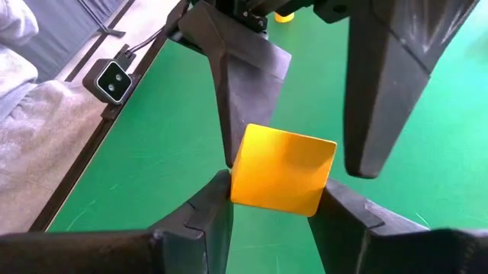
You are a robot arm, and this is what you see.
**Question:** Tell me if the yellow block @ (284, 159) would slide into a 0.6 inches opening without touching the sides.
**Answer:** no

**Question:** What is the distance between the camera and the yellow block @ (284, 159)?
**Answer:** 3 inches

